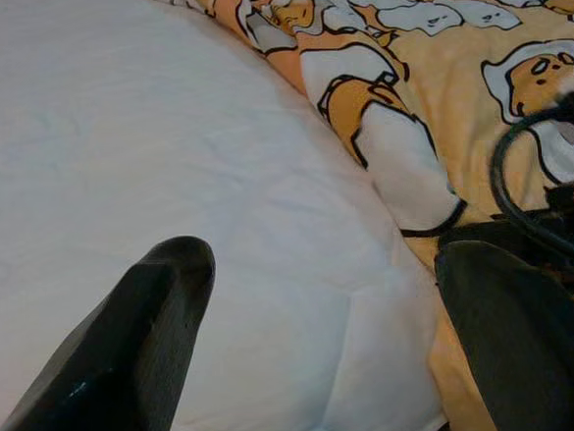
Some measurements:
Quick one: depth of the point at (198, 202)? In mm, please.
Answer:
Roughly 320 millimeters
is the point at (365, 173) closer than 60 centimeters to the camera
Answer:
Yep
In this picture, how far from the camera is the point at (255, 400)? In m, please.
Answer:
Roughly 0.223 meters
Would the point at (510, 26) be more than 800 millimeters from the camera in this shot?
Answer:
Nope
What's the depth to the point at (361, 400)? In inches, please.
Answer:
Roughly 9.1 inches
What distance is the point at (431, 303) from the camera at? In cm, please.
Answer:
Roughly 25.6 centimeters
